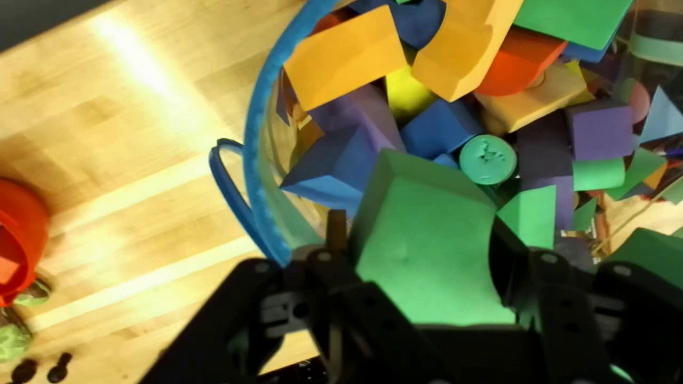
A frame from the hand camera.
1. Now determine: the purple cube at (600,130) or the orange-yellow block at (344,64), which is farther from the camera?
Farther: the purple cube
2. How much farther than pixel (497,221) is pixel (32,214) from the camera?
My estimate is 27.9 cm.
3. depth check: pixel (350,173) beyond pixel (182,145)?
no
4. Report the depth value at pixel (61,128).
I'd say 41.5 cm.
5. Tell me the distance from the viewpoint to pixel (147,325).
It's roughly 56.9 cm from the lens.
6. Pixel (141,121) closer than 30 cm to the lens?
no
7. What's the straight distance from the orange-yellow block at (344,64) over to pixel (32,214)?
Best guess: 40.6 cm.
